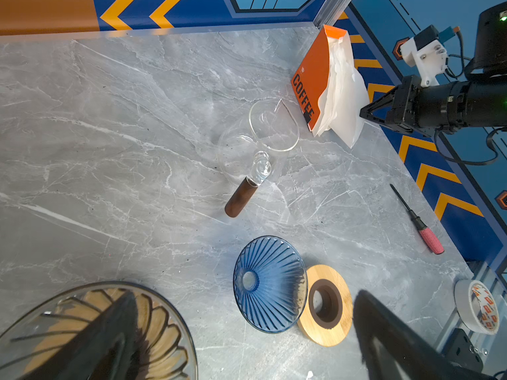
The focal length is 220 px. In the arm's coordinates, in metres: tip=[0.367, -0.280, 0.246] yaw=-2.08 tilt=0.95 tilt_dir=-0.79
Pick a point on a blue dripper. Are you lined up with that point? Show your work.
Blue dripper: pixel (267, 284)
Where the gripper would land, going straight down: (180, 293)
Offset right in the picture ~ 0.114 m
Offset up in the picture ~ 0.009 m
Picture right, in the arm's axes = (cos(yaw), sin(yaw)) = (cos(-2.08), sin(-2.08)) = (-0.487, -0.873)
Picture up, in the arm's axes = (-sin(yaw), cos(yaw)) = (0.873, -0.487)
Move = offset right * picture right + offset up * picture up = 0.114 * (-0.487, -0.873) + 0.009 * (0.873, -0.487) = (-0.048, -0.104) m
Goal = tip + move = (0.367, -0.280) + (-0.048, -0.104) = (0.319, -0.384) m
Length of the move = sqrt((-0.048)**2 + (-0.104)**2) = 0.115 m
Lined up (within 0.02 m)? 0.115 >= 0.02, so no
